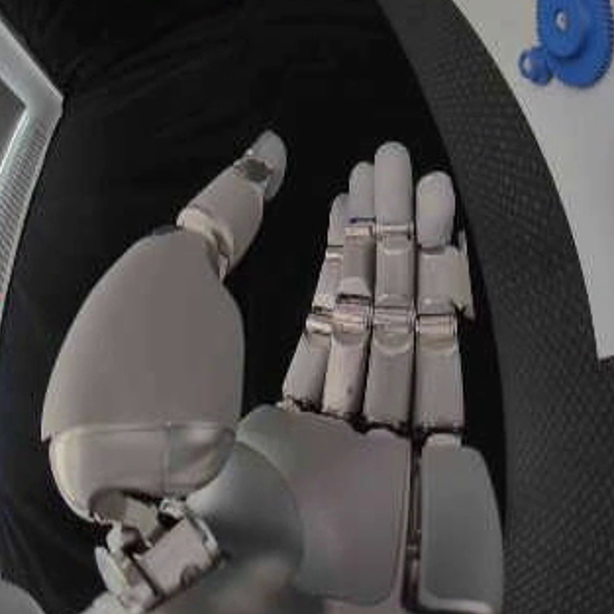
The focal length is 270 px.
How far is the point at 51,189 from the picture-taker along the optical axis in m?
0.988

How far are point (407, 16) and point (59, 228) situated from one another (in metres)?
1.506

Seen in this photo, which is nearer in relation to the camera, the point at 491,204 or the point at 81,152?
the point at 491,204

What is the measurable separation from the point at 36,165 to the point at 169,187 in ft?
4.353

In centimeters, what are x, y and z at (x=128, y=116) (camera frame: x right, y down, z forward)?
(-81.8, -69.0, 91.5)

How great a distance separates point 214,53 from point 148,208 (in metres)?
0.610

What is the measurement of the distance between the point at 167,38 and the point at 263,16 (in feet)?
1.840

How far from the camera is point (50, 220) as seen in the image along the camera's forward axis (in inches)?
37.34

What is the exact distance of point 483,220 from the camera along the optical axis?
0.252m

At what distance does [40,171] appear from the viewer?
1056 millimetres

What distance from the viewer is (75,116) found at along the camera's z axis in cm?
103.9

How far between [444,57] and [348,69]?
65.3 centimetres

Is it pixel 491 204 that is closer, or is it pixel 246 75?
pixel 491 204

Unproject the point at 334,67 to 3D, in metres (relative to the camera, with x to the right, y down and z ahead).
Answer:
(0.113, -0.639, 0.754)

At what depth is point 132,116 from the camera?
2.981ft

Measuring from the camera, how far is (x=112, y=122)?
3.073 feet

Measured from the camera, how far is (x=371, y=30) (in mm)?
734

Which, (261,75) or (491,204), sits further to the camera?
(261,75)

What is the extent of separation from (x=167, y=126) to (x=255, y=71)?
394 mm

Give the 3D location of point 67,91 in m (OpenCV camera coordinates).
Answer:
(-1.655, -1.162, 1.099)

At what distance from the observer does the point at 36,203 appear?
1015 mm
